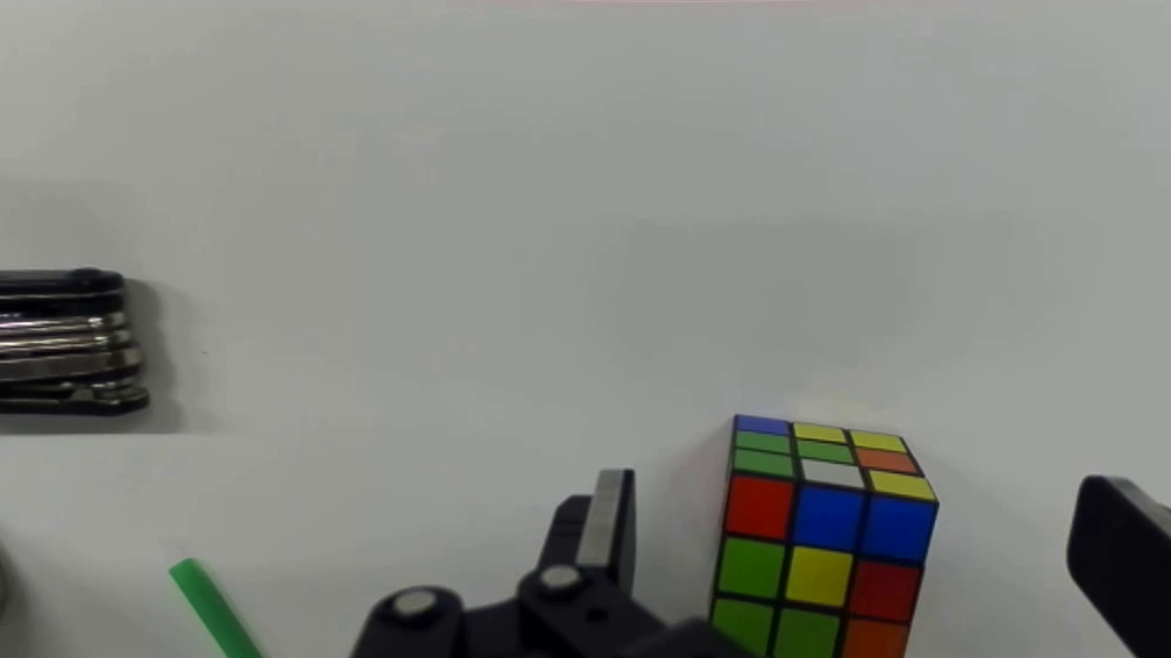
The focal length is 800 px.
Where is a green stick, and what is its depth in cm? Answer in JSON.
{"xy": [197, 588], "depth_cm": 28.4}
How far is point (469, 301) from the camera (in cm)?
25.1
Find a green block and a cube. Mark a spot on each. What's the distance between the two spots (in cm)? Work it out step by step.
Green block: pixel (807, 629), depth ≈ 21.4 cm
Cube: pixel (833, 501), depth ≈ 20.4 cm
Difference across the image ≈ 3.6 cm
Depth difference = 21.4 − 20.4 = 1.0 cm
Straight-line distance = √(difference across the image² + depth difference²) = √(3.6² + 1.0²) = 3.7 cm
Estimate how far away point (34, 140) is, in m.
0.25
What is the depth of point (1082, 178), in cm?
22.8
